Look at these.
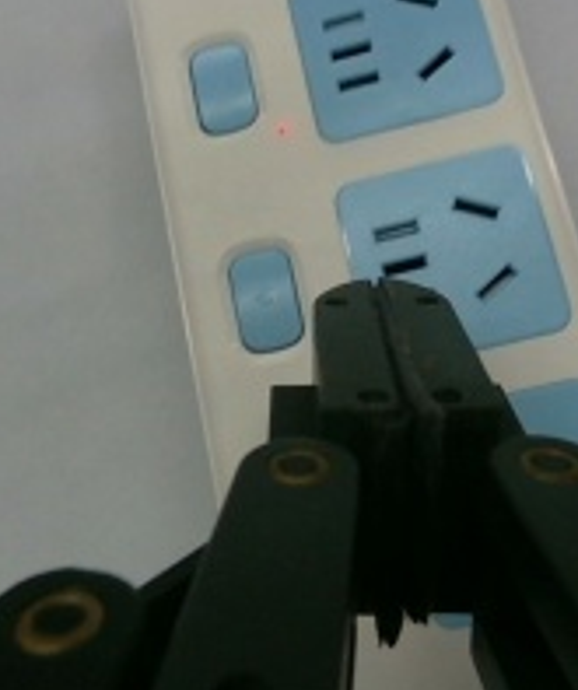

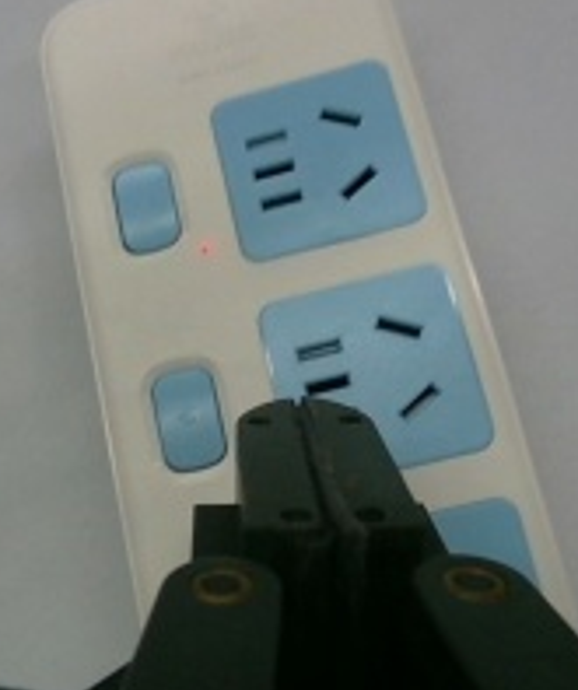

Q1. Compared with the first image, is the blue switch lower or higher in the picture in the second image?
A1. lower

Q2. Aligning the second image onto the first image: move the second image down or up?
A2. up

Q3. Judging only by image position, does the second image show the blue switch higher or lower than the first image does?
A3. lower

